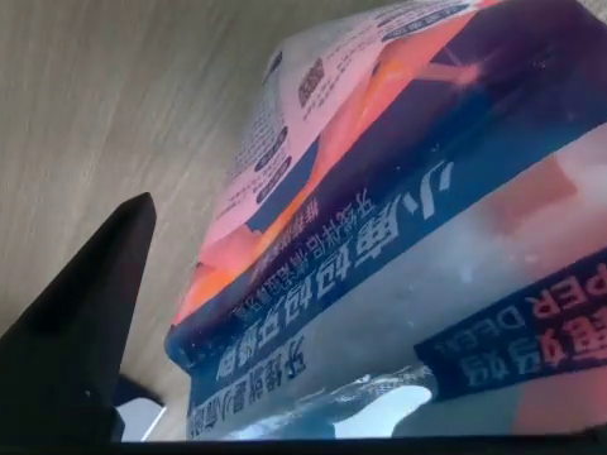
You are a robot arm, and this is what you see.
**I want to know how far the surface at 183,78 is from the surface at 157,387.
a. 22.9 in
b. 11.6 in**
b

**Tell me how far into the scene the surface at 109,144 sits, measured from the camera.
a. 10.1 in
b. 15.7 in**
a

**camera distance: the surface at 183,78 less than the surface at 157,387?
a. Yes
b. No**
a

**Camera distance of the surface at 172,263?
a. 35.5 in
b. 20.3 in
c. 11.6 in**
c

